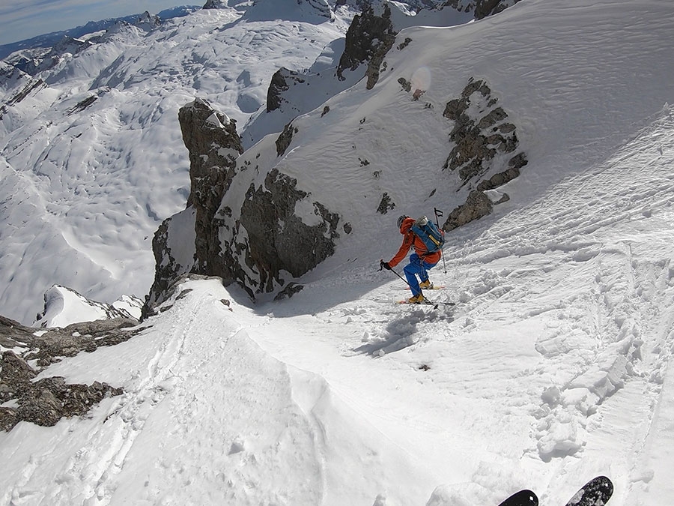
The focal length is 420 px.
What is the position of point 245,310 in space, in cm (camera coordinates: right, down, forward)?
(-409, 257, 1866)

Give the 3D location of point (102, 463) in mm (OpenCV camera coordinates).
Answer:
(-3757, 3368, 6703)

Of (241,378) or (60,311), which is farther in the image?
(60,311)

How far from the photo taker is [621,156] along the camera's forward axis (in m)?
13.9

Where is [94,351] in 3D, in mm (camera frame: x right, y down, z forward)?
(-7135, 2911, 12336)

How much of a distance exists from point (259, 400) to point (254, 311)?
12.9 m

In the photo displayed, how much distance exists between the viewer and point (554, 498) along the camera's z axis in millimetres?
3918

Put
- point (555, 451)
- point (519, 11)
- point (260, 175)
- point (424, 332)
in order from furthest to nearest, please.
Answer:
point (260, 175)
point (519, 11)
point (424, 332)
point (555, 451)

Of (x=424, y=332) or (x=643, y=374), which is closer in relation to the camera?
(x=643, y=374)

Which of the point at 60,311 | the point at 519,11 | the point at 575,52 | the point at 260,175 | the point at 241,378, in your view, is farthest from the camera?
the point at 60,311

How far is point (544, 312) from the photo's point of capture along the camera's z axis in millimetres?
7930

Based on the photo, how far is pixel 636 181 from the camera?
466 inches

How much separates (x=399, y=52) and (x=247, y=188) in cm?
1513

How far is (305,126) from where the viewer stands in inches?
1193

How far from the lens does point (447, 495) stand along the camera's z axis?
4.06 meters

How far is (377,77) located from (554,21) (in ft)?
39.3

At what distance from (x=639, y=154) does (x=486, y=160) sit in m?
6.85

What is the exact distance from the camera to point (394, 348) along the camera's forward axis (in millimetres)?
9672

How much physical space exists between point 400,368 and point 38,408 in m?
7.28

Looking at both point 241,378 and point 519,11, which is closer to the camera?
point 241,378

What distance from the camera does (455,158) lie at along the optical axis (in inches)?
827

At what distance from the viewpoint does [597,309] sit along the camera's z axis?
715 centimetres

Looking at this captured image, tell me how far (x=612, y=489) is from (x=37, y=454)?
868 centimetres
